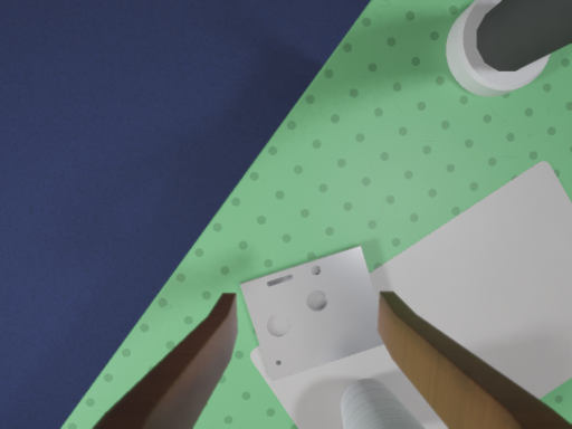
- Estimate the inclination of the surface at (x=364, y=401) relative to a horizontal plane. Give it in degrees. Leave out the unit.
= 82
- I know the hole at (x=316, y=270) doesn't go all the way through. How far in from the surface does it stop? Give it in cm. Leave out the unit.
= 0.6
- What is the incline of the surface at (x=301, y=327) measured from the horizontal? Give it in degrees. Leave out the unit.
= 0
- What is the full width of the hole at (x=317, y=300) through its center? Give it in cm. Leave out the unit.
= 2.0
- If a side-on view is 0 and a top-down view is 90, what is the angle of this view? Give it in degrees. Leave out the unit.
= 86
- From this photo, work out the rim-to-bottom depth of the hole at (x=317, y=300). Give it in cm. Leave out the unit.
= 0.9
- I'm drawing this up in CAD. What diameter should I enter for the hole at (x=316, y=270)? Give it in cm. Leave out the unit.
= 0.9
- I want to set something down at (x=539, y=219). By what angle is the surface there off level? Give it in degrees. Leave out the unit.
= 0
